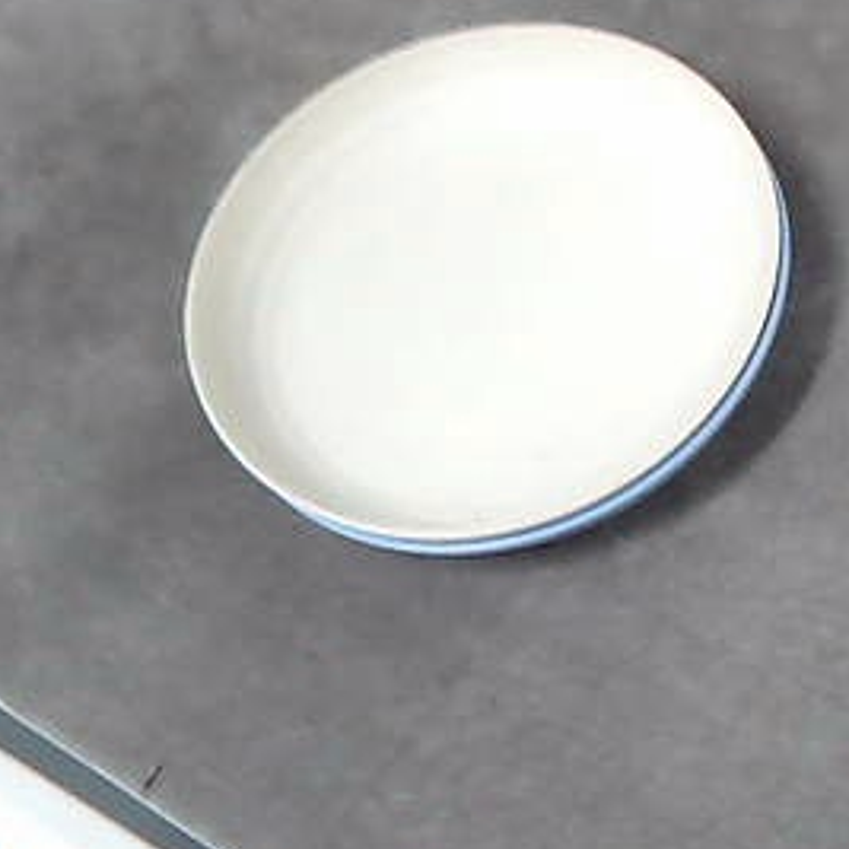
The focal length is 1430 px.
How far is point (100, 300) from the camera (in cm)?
56.4
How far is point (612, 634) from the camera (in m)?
0.436
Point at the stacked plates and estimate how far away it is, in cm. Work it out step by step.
Pixel: (491, 287)
Edge pixels: (279, 497), (702, 75)
Size in the image = √((702 - 279)² + (497 - 75)²) = 598 px
Actual size ≈ 20.1 cm
Distance from the camera = focal length · actual size / size in the image = 1430 · 20.1 / 598 = 48.1 cm
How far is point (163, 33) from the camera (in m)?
0.627
